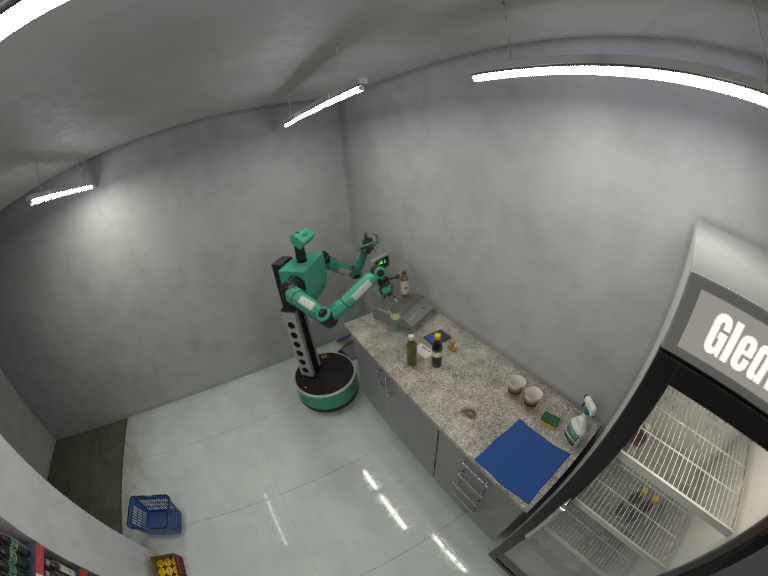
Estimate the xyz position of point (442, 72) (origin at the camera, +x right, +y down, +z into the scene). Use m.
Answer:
(0.317, -1.169, 1.276)

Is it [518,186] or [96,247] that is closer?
[518,186]

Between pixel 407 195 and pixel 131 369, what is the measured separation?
307.5 cm

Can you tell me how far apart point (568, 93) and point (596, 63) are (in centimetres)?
49.5

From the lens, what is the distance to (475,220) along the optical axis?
4.951 feet

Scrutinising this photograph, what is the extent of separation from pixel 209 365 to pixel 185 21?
2942 mm

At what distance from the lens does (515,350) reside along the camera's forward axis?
153.0cm

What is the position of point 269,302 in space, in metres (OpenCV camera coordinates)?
(-1.122, 0.142, 2.731)

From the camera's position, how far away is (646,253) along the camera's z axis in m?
0.762

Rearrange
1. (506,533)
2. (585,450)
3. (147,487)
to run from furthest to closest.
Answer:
(147,487) > (506,533) > (585,450)

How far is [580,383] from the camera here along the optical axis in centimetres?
117.0

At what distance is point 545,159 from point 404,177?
1.078 metres

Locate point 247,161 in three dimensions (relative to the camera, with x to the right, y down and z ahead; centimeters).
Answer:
(-114.5, -106.1, 212.8)

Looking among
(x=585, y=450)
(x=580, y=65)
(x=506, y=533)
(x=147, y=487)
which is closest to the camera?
(x=580, y=65)

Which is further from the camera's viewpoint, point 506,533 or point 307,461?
point 307,461

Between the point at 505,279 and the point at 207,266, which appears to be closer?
the point at 505,279

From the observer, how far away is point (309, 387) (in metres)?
2.359

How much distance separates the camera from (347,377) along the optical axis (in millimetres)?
2447

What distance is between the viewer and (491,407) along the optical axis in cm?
131.6

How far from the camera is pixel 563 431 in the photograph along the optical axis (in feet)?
3.619

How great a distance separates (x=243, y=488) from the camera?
1.723 metres

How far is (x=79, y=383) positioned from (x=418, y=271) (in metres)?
3.639

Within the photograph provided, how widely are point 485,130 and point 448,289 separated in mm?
1040
